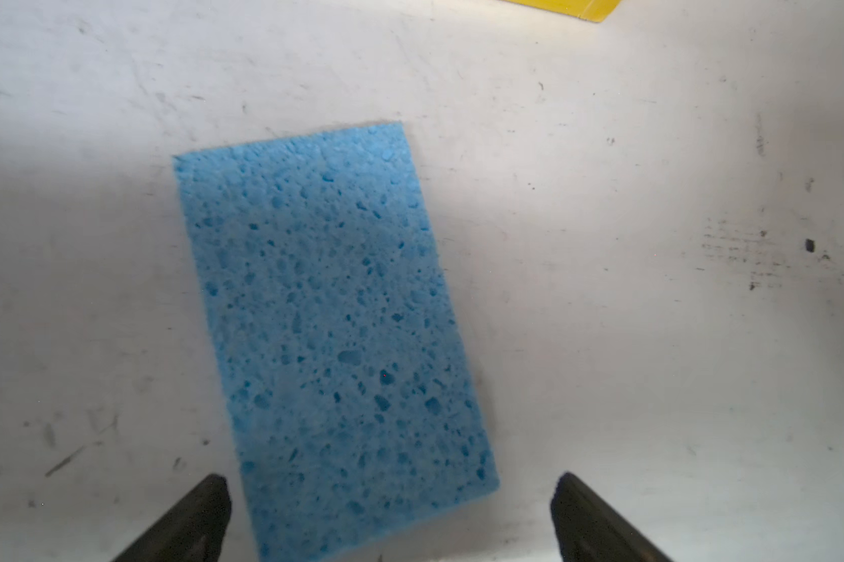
open gripper how much for the loose blue sponge at x=332, y=346, in m? Round it.
I'd put it at 0.07 m.
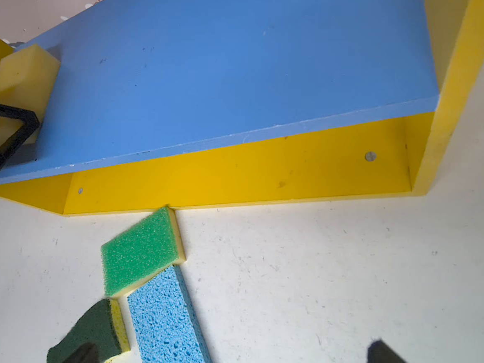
open gripper how much for the green sponge at x=139, y=250, in m? Round it.
I'd put it at 0.07 m.
